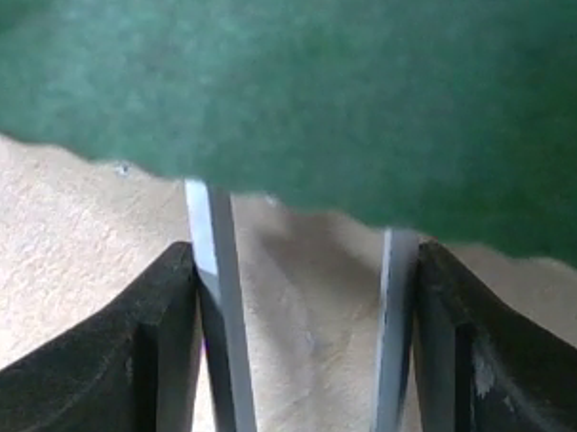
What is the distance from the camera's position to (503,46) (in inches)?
5.65

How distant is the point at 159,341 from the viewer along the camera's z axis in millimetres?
102

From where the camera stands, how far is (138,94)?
0.169 meters

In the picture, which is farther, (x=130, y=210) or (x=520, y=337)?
(x=130, y=210)

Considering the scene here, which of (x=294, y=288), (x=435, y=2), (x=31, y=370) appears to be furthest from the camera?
(x=294, y=288)

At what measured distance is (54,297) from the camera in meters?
0.189

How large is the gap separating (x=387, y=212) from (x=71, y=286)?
7.6cm

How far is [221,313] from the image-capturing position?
0.139m

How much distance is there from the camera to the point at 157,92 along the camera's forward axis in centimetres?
16.8

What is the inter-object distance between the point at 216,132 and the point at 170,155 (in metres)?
0.012

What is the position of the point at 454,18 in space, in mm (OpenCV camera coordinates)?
(30, -36, 145)

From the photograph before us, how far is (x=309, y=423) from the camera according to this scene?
0.171 meters

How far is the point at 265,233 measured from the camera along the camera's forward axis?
0.545ft

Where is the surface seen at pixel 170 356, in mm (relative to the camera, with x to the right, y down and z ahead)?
(-15, 18, 110)

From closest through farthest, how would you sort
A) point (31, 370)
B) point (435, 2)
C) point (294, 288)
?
point (31, 370) → point (435, 2) → point (294, 288)

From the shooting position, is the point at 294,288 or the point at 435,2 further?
the point at 294,288

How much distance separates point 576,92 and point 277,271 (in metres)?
0.067

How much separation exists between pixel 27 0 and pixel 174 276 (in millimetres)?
86

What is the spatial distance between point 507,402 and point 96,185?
121mm

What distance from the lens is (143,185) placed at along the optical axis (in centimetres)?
17.5

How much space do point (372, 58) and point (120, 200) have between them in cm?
6.3

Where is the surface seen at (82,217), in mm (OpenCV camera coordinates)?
(-45, 0, 182)

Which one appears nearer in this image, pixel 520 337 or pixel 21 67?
pixel 520 337
